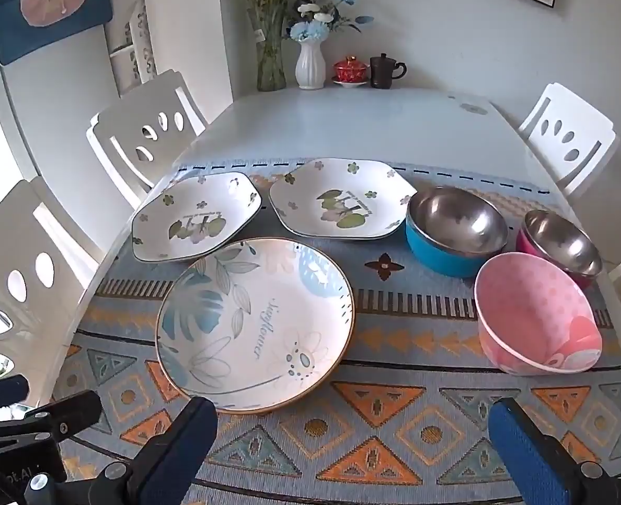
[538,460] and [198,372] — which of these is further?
[198,372]

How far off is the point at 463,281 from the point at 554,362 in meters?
0.14

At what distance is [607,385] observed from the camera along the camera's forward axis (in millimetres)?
222

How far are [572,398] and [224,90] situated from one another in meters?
1.04

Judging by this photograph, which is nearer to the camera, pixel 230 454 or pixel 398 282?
pixel 230 454

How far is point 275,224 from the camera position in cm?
43.7

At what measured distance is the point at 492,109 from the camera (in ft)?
2.70

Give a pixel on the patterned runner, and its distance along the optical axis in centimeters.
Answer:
(374,461), 21.8 centimeters

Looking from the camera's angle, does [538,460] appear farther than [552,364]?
No

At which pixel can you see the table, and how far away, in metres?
[347, 121], 0.692 metres

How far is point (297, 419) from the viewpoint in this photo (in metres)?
0.25

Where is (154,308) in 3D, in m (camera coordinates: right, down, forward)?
(-0.189, 0.059, 0.352)

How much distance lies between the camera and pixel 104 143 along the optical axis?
51.7 cm

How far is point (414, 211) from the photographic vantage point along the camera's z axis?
35.0 cm

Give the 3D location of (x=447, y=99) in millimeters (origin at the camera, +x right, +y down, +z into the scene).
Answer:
(397, -491, 851)

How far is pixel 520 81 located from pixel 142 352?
4.030 ft

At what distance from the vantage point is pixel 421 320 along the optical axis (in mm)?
312

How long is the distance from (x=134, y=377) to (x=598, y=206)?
5.544ft

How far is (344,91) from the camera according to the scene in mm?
877
